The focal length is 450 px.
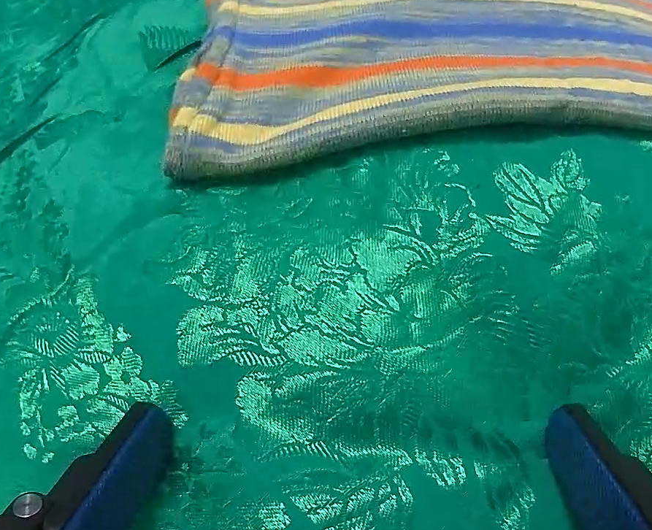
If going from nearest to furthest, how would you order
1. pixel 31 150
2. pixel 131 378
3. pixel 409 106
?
pixel 131 378
pixel 409 106
pixel 31 150

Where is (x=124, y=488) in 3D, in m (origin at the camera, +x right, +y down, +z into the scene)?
(-0.042, 0.044, 0.077)

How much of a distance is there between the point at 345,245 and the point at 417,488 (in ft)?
0.209

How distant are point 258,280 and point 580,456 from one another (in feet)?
0.285

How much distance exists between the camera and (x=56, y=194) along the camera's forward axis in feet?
0.480

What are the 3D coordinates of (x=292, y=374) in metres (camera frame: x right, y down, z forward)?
(-0.008, 0.025, 0.101)

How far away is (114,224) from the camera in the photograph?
13.2 cm

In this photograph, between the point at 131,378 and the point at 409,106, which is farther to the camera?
the point at 409,106

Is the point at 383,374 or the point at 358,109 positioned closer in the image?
the point at 383,374

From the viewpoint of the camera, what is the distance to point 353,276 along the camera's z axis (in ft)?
0.373

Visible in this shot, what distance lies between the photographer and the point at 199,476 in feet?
0.295

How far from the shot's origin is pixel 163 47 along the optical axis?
20.1cm

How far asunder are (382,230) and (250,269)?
0.037 metres

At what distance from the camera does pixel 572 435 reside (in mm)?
77

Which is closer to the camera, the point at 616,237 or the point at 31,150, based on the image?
the point at 616,237

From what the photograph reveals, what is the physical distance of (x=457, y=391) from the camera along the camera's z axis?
0.310 ft

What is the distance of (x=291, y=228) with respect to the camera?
0.407 ft

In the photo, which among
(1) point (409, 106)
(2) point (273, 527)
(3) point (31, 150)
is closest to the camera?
(2) point (273, 527)

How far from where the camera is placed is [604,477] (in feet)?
0.213

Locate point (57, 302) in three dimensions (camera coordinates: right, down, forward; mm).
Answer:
(-81, 11, 118)

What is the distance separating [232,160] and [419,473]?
102 millimetres

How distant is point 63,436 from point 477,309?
0.109 m
